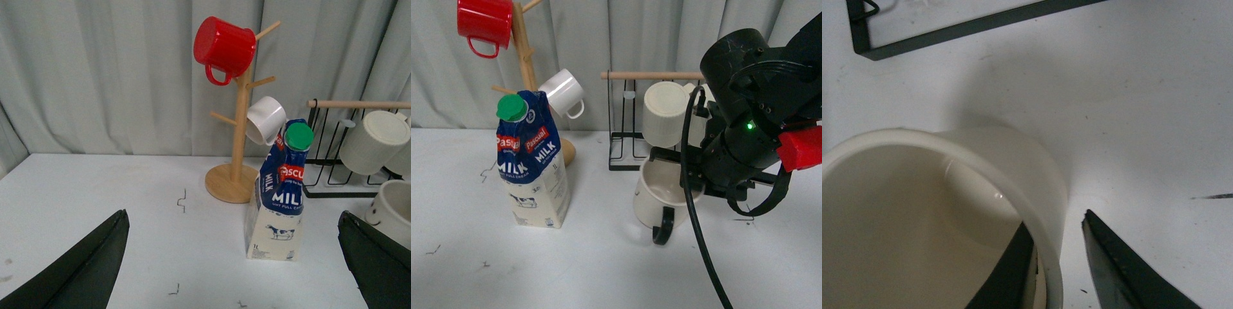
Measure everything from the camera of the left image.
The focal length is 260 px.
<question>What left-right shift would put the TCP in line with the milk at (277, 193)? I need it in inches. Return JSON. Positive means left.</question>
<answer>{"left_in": -3.0}</answer>
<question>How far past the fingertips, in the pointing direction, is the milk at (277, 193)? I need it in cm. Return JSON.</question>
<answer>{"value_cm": 16.4}</answer>
